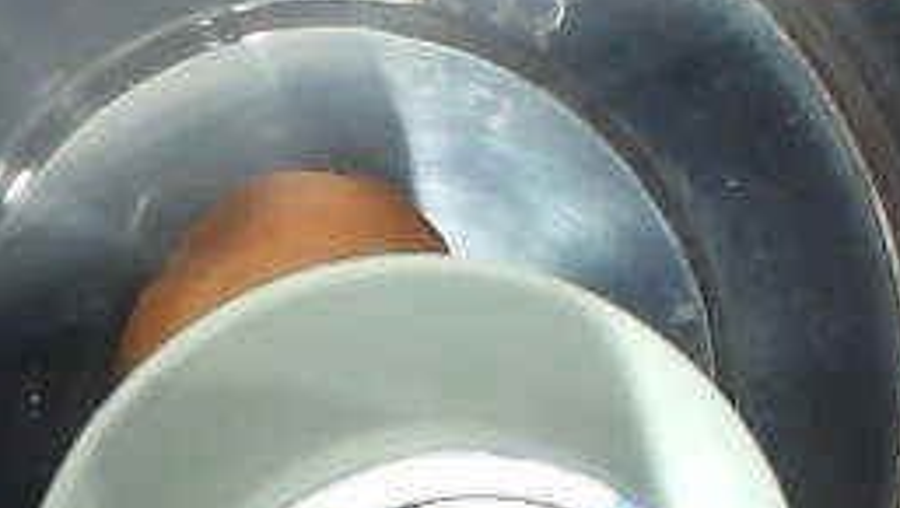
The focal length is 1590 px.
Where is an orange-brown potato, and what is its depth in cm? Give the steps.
Position in the image: (302, 218)
Endpoints: (140, 295), (401, 195)
Size in pixels = sqrt((401 - 140)^2 + (295 - 195)^2) = 280 px
Actual size: about 4.3 cm
Depth = focal length * actual size / size in pixels = 1590 * 4.3 / 280 = 24.4 cm
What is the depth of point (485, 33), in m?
0.27
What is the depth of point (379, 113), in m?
0.27
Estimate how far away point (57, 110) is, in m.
0.26
